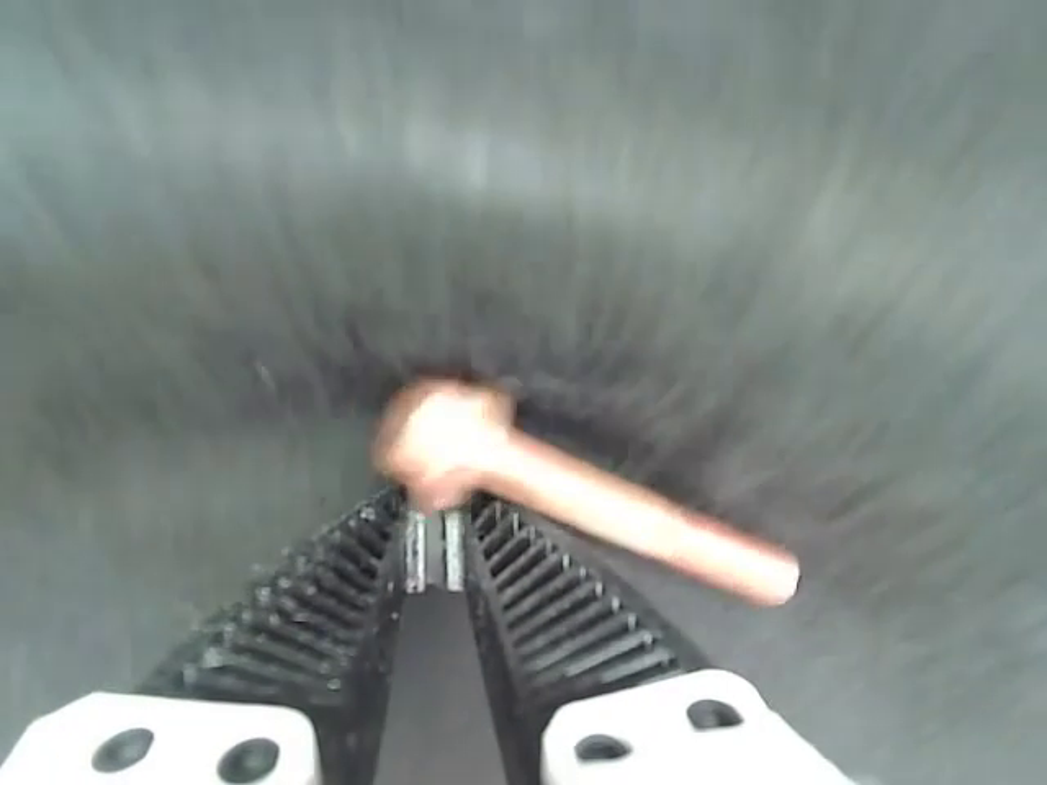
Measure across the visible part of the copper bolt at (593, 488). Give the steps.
Real size: about 6.5 cm
Endpoints: (376, 429), (730, 525)
Apparent size = sqrt((730 - 376)^2 + (525 - 429)^2) = 367 px
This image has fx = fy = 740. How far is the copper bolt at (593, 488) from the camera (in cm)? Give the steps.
Distance = focal length * real size / apparent size = 740 * 6.5 / 367 = 13.1 cm
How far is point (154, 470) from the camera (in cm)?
12.4
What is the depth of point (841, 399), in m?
0.126
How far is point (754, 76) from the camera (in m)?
0.108
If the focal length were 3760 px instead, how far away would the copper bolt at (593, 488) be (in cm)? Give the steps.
Distance = focal length * real size / apparent size = 3760 * 6.5 / 367 = 66.6 cm
